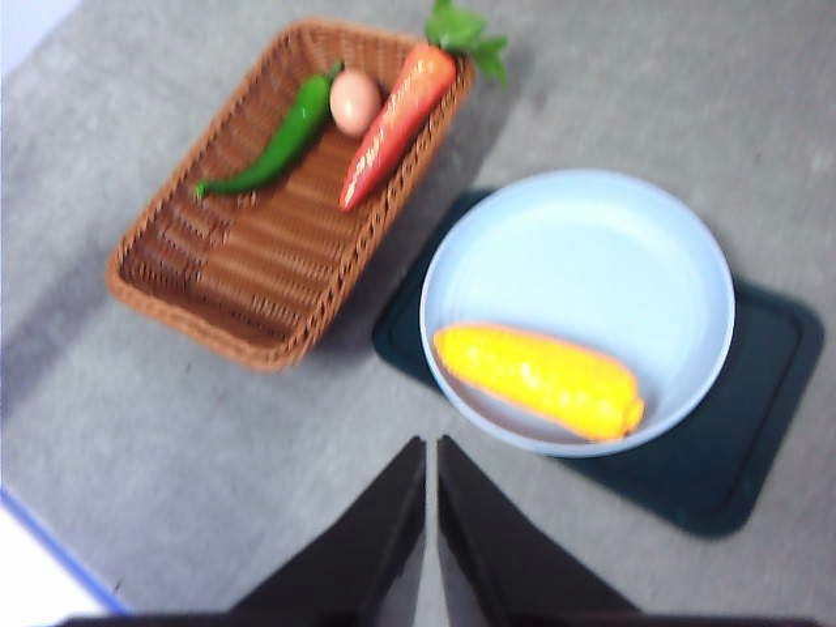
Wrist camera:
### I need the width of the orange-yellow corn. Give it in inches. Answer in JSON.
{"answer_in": 1.9}

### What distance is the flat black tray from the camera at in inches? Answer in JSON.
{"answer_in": 13.8}

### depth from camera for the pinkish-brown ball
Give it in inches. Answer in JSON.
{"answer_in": 19.6}

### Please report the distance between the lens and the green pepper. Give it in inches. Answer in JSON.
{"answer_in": 20.2}

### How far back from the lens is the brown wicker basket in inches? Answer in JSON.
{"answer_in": 19.0}

